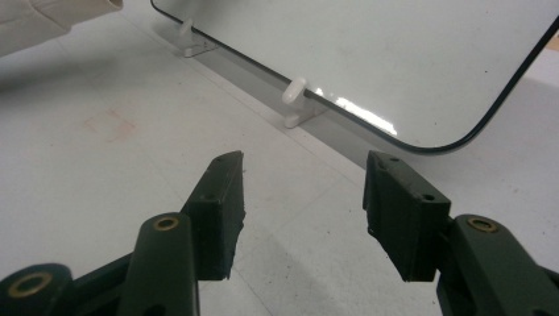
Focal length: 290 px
Q: Which has the lower depth value, the surface at (455, 278) or the surface at (56, 125)? Reply in plain English.
A: Weighing the surface at (455, 278) against the surface at (56, 125) for camera distance, the nearer is the surface at (455, 278).
Q: Find a faint reddish stain and give the pixel. Not visible? Then just say "missing".
A: (108, 124)
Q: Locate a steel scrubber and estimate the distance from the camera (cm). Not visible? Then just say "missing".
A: missing
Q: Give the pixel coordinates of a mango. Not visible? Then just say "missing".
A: missing
Q: the surface at (106, 33) or the surface at (57, 253) nearer to camera
Reply in plain English.
A: Between the surface at (106, 33) and the surface at (57, 253), the one closer to the camera is the surface at (57, 253).
